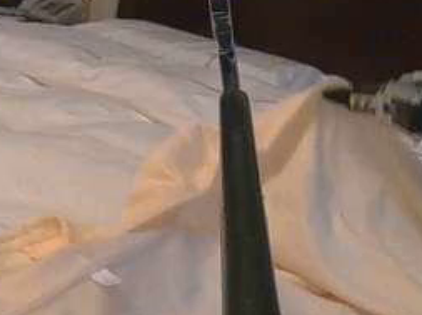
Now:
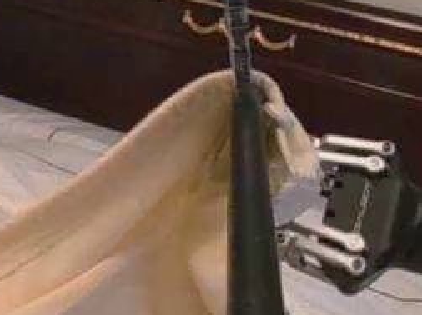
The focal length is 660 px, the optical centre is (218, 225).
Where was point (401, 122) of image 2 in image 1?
out of view
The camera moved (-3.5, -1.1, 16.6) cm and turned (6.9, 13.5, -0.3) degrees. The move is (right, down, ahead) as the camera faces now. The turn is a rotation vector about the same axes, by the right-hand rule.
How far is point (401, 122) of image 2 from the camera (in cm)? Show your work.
Match in image 1: out of view, so can't triangulate
Estimated depth ≈ 171.6 cm
